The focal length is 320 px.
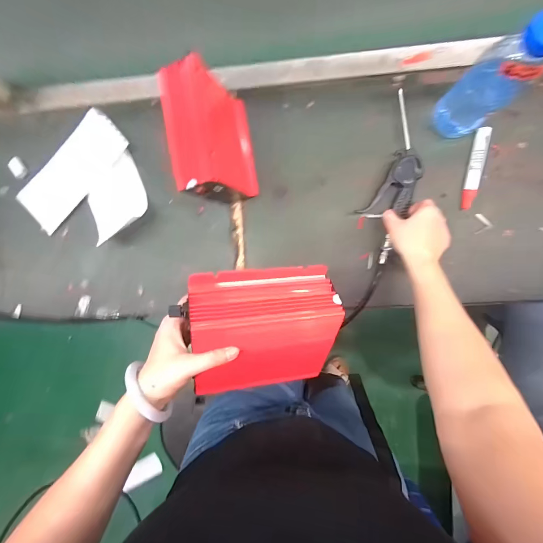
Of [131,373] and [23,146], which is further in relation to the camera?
[23,146]

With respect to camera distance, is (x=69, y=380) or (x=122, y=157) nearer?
(x=122, y=157)

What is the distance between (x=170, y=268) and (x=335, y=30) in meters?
0.973

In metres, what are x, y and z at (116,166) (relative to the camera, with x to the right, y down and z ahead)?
(-0.277, -0.187, 0.561)

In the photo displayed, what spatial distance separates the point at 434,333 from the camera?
1.249ft

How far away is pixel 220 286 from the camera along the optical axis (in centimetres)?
35.7

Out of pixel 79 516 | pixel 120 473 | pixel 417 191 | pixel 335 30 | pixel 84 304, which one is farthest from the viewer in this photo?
pixel 335 30

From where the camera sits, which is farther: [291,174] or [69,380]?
[69,380]

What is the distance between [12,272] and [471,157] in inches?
33.24

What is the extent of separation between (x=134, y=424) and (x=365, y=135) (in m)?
0.542

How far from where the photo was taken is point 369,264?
54.2 centimetres

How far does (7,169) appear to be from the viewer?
56.4 centimetres

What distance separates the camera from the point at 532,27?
329 mm

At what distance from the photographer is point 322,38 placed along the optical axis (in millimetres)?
1035

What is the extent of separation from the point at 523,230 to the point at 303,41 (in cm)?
90.4

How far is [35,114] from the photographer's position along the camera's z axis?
22.90 inches

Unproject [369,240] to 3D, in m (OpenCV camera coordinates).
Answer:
(0.168, -0.053, 0.542)

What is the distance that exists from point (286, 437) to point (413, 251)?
0.298 meters

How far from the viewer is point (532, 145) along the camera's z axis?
51.1 cm

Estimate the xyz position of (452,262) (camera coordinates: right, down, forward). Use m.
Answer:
(0.308, -0.016, 0.541)

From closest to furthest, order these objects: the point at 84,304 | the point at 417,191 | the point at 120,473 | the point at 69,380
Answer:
the point at 120,473 < the point at 417,191 < the point at 84,304 < the point at 69,380

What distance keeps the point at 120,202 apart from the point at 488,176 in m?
0.625

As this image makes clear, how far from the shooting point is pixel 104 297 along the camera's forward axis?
0.588 m
